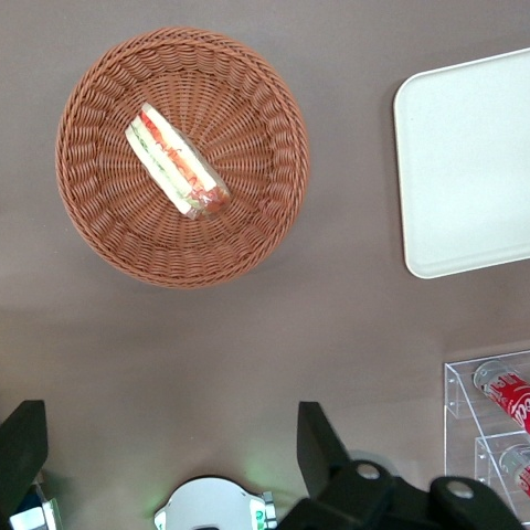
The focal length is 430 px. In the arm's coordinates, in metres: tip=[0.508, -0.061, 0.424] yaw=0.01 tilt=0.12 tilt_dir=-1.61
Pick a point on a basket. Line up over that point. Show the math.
Basket: pixel (215, 88)
Where the gripper would land: (197, 221)
Offset right in the image ~ 0.025 m
Offset up in the image ~ 0.160 m
Image right, in the arm's axes = (cos(yaw), sin(yaw)) = (cos(0.01), sin(0.01)) = (1.000, 0.010)
Image up, in the arm's axes = (-sin(yaw), cos(yaw)) = (-0.010, 1.000)
Move = offset right * image right + offset up * image up = 0.025 * (1.000, 0.010) + 0.160 * (-0.010, 1.000) = (0.023, 0.160) m
New position = tip + move = (0.508, -0.061) + (0.023, 0.160) = (0.531, 0.099) m
Distance to move = sqrt(0.023**2 + 0.160**2) = 0.162 m
Lined up before moving (within 0.02 m)? 0.162 >= 0.02, so no
